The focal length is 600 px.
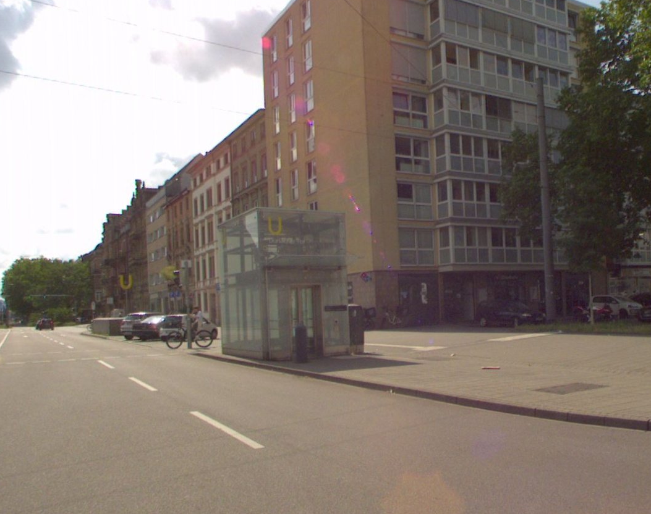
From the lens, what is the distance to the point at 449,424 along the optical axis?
7.57 m

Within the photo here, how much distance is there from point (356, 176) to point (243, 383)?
23842 mm

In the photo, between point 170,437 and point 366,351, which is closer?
point 170,437

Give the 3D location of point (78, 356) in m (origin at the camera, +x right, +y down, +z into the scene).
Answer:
(-8.93, 3.69, 23.31)

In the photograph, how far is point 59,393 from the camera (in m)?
12.7

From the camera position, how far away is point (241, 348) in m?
18.4

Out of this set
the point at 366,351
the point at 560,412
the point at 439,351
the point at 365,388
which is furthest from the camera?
the point at 366,351

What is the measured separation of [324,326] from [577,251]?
433 inches

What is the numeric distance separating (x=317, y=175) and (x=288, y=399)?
30.5 metres

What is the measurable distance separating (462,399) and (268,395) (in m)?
3.81

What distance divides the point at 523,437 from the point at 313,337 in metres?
11.9

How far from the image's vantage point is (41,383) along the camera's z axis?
14.9 m

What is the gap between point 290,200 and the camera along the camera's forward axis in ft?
145

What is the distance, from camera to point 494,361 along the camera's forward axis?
14837mm

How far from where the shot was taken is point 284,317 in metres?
17.4

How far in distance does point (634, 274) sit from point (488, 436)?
42343 mm

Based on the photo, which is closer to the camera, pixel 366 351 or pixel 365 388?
pixel 365 388

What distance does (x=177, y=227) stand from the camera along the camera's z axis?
75.4 m

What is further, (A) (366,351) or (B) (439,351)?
(A) (366,351)

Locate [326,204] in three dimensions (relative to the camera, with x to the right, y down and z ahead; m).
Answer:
(0.33, -3.23, 38.81)

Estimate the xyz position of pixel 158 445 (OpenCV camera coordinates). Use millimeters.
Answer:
(-1938, 2229, 7330)

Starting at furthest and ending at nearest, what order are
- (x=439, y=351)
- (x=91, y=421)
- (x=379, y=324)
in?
1. (x=379, y=324)
2. (x=439, y=351)
3. (x=91, y=421)

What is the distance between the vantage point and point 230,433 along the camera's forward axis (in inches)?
309
